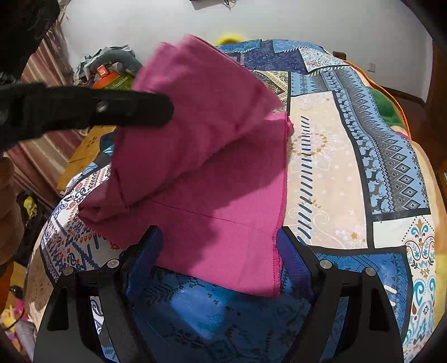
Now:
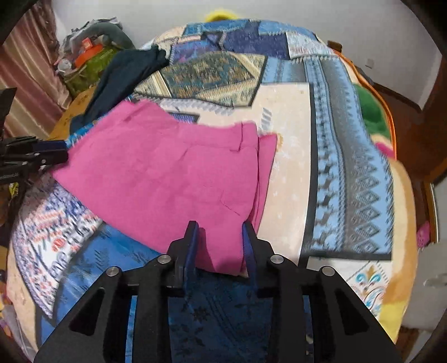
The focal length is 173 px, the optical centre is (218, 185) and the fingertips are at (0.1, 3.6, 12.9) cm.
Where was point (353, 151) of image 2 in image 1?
[382, 138]
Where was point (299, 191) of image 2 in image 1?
[351, 173]
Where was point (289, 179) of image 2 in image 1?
[341, 166]
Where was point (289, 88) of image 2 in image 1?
[316, 97]
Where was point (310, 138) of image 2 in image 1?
[346, 134]
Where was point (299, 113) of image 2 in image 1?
[331, 116]
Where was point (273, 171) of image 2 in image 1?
[325, 162]
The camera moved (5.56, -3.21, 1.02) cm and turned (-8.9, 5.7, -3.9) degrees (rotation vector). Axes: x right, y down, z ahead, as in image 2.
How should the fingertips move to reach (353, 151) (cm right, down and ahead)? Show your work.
Match in image 1: (382, 138)
Lens distortion: too large to triangulate
Depth: about 13.5 cm
Right of the camera: about 14.0 cm
Down from the camera: about -3.5 cm
Offset = (right, down, depth) - fingertips = (14.0, -3.5, 13.5) - (0.1, 3.6, 12.9) = (13.9, -7.1, 0.6) cm
Between the fingers? no
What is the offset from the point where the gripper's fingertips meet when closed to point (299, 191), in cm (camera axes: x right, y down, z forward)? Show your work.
Match in image 1: (351, 173)
Lens distortion: large, but it mostly cancels out here
Corrected for the turn = (351, 173) rotated by (8.9, -5.7, 3.9) degrees = (329, 155)
Shift in y = 155 - 191 = -36 px
Pixels from centre = 155 - 185 = -30 px
Depth = (focal length * move down - pixels from centre * move ahead) / shift = (173 * (-3.21) - (-30) * 1.02) / (-36) = (-555.33 - (-30.6)) / (-36) = -524.73 / (-36) = 14.6 cm
Right of the camera: about 7.4 cm
Down from the camera: about 0.6 cm
Offset = (right, down, depth) - fingertips = (7.4, 0.6, 14.6) - (0.1, 3.6, 12.9) = (7.3, -3.0, 1.7) cm
Between the fingers? no
